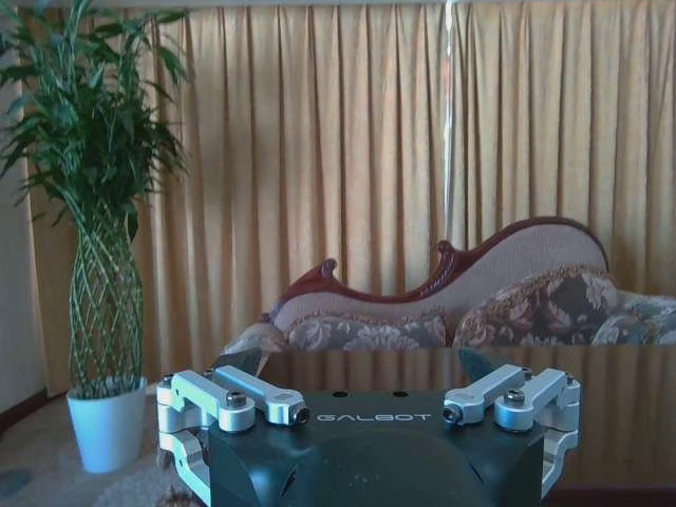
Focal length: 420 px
Q1. Report the depth value at point (632, 184). Measure in m.
A1. Approx. 2.55 m

Q2. I need to know if point (342, 90) is closer than 5 m to the camera.
A2. Yes

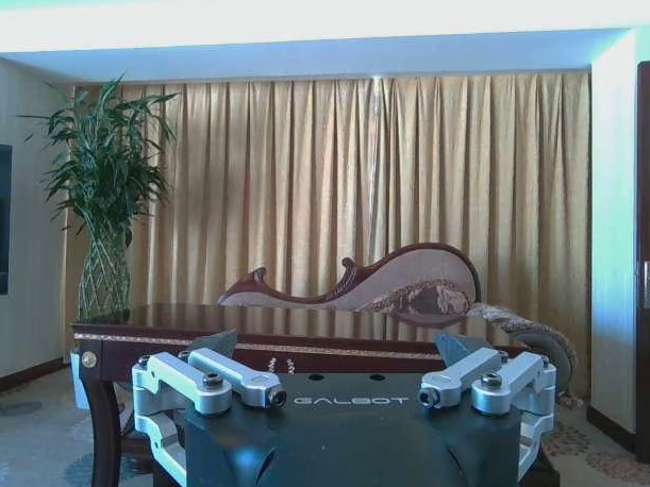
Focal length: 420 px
Q3. Report the depth value at point (168, 250). Measure in m.
A3. Approx. 3.34 m

Q4. I need to know if point (348, 229) is closer than 2 m to the camera.
A4. No

